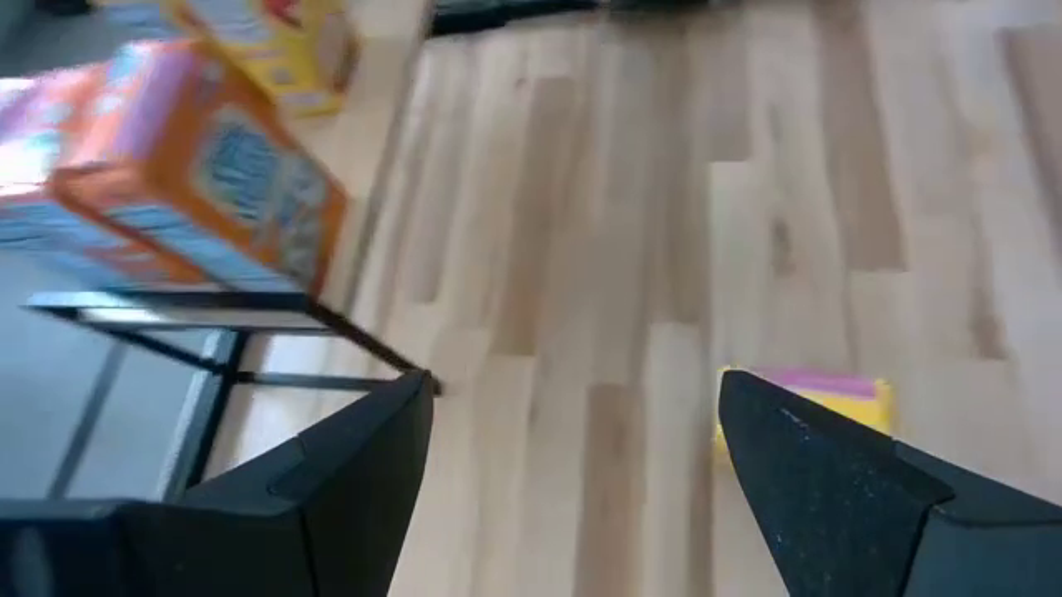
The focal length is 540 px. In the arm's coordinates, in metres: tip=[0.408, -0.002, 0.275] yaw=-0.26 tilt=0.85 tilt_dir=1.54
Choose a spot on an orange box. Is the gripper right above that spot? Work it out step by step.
Orange box: pixel (57, 231)
Going straight down, the gripper lands at: (664, 520)
Offset right in the picture ≈ -0.241 m
Offset up in the picture ≈ 0.106 m
Picture right, in the arm's axes = (cos(yaw), sin(yaw)) = (cos(-0.26), sin(-0.26)) = (0.966, -0.257)
Picture up, in the arm's axes = (-sin(yaw), cos(yaw)) = (0.257, 0.966)
Move = offset right × picture right + offset up × picture up = -0.241 × (0.966, -0.257) + 0.106 × (0.257, 0.966) = (-0.206, 0.164) m
Target = tip + move = (0.408, -0.002) + (-0.206, 0.164) = (0.202, 0.162) m
Length of the move = √((-0.206)² + 0.164²) = 0.263 m
Lined up (within 0.02 m)? 0.263 ≥ 0.02, so no
